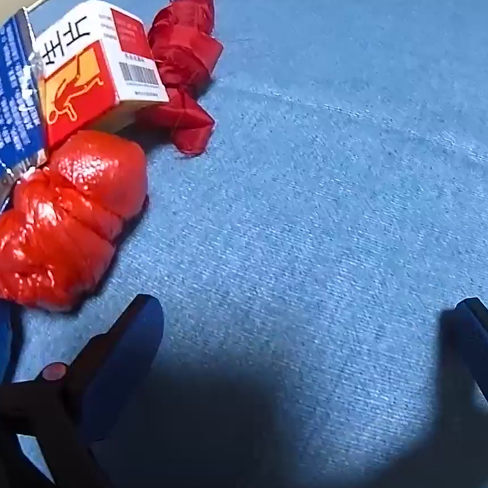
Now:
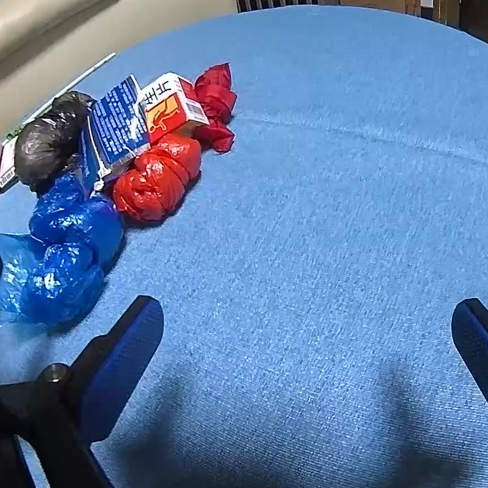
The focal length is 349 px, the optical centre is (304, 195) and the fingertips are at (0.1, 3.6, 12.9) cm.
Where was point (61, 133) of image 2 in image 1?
out of view
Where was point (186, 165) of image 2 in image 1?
[112, 204]
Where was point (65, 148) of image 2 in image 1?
out of view
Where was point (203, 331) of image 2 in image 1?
out of view
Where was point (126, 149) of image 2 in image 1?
[1, 166]
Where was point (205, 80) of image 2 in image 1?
[170, 17]
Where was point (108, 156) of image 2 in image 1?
out of view
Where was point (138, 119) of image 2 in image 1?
[23, 98]
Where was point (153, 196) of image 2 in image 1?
[41, 279]
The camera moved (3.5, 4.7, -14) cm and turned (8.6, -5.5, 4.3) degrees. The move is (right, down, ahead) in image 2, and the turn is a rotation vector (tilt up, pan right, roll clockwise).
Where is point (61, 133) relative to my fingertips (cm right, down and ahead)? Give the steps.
Match in image 1: out of view, so can't triangulate
Depth by eye ~ 24.1 cm
Right of the camera ~ -20.7 cm
Down from the camera ~ -5.3 cm
Offset = (right, down, depth) - fingertips = (-20.7, -5.3, 24.1) - (0.1, 3.6, 12.9) = (-20.8, -8.9, 11.2) cm
Is that point where the fingertips would close? no
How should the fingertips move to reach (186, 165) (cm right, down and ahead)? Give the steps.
Match in image 1: (112, 204)
Lens distortion: noticeable, but triangulation still works here
Corrected for the turn = (112, 204) rotated by (-8.6, 5.5, -4.3) degrees = (154, 268)
Parallax in y = 268 - 165 = 103 px
Pixels from centre = 268 - 195 = 73 px
Depth = (focal length * move down - pixels from centre * move ahead) / parallax = (349 * 4.7 - 73 * (-14)) / 103 = (1640.3 - (-1022)) / 103 = 2662.3 / 103 = 25.8 cm
Right of the camera ~ -9.2 cm
Down from the camera ~ -2.3 cm
Offset = (right, down, depth) - fingertips = (-9.2, -2.3, 25.8) - (0.1, 3.6, 12.9) = (-9.3, -5.9, 12.9) cm
Is that point where the fingertips would close? no
